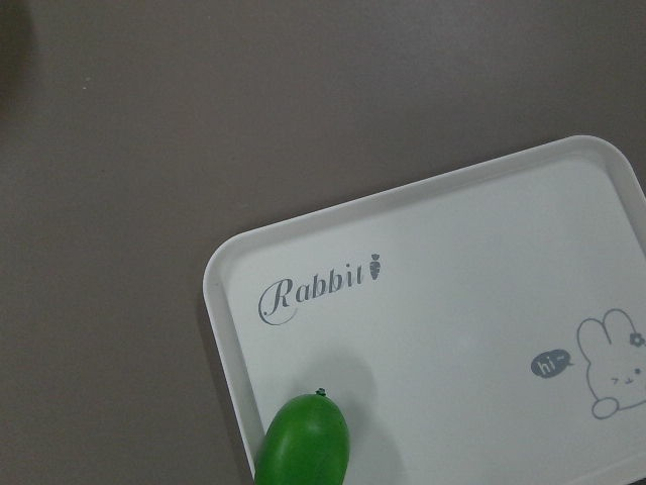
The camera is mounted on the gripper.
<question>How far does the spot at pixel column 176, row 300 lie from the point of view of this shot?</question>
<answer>0.305 meters</answer>
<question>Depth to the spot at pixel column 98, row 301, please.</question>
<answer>0.302 meters</answer>
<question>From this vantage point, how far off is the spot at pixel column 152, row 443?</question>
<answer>0.287 meters</answer>
